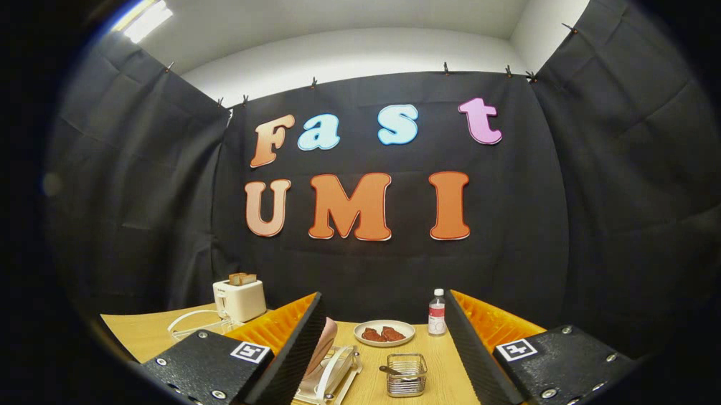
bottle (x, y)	(436,312)
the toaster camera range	64.7 cm
